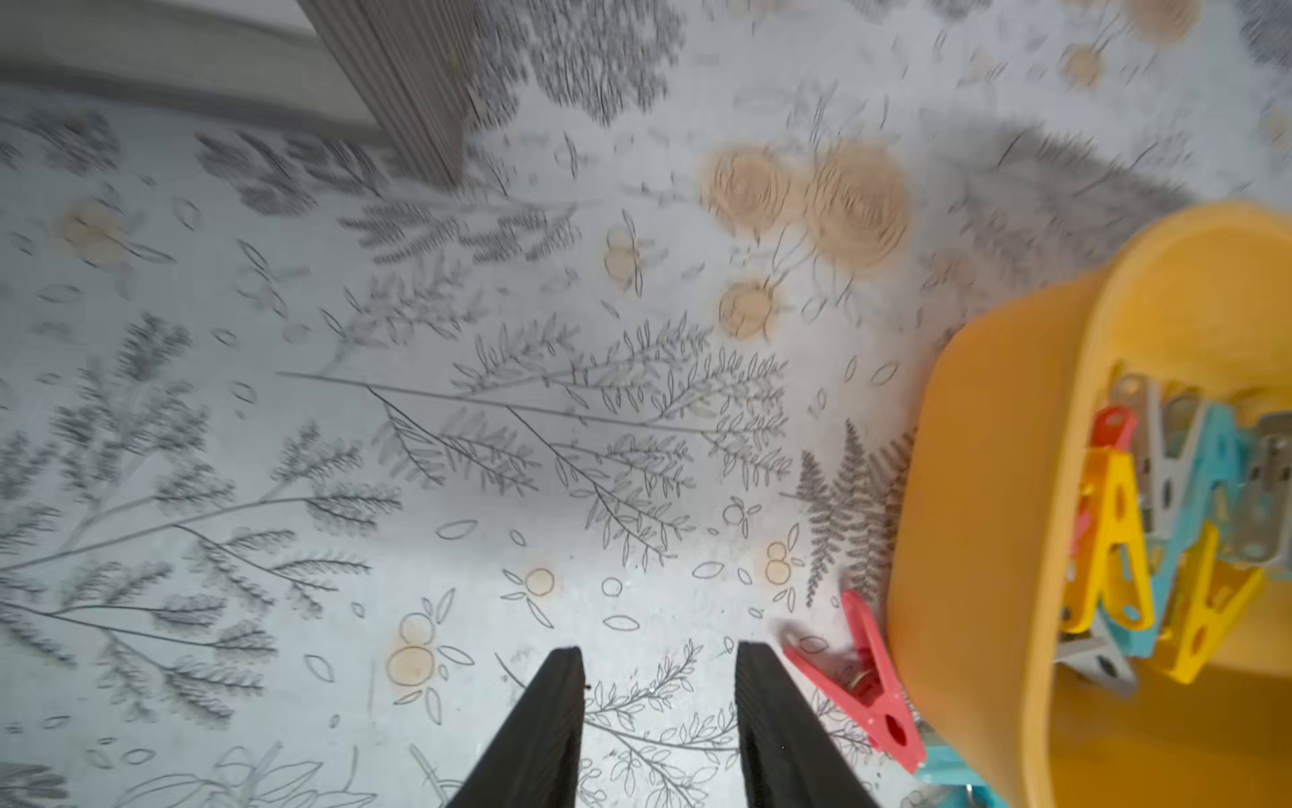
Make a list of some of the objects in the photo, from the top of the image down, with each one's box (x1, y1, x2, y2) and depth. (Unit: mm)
- gray clothespin: [1109, 374, 1207, 540]; 171 mm
- red clothespin: [1071, 406, 1137, 556]; 163 mm
- yellow clothespin: [1061, 447, 1155, 634]; 152 mm
- red clothespin: [783, 590, 927, 774]; 145 mm
- gray clothespin: [1054, 613, 1137, 698]; 155 mm
- teal clothespin: [916, 740, 986, 787]; 154 mm

